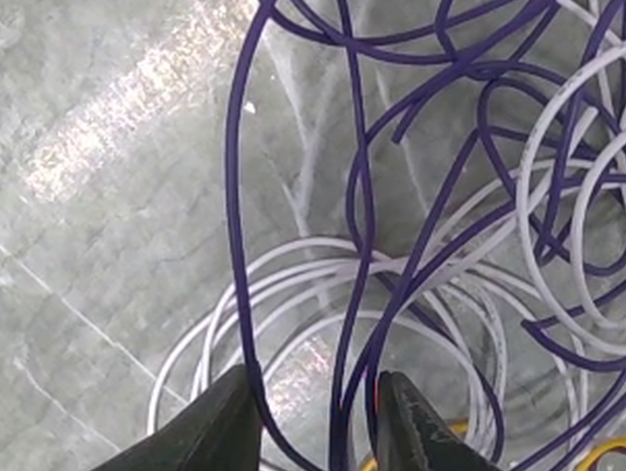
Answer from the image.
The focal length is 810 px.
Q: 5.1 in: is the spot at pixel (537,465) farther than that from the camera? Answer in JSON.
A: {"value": true}
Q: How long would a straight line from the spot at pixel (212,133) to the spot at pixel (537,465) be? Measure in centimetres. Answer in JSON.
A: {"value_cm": 11.9}
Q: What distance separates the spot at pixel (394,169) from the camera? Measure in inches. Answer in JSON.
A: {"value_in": 7.6}
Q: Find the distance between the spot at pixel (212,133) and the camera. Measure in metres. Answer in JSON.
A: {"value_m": 0.191}
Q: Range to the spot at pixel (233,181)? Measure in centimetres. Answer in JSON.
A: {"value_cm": 19.4}
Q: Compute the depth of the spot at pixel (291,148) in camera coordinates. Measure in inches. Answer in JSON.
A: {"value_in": 7.5}
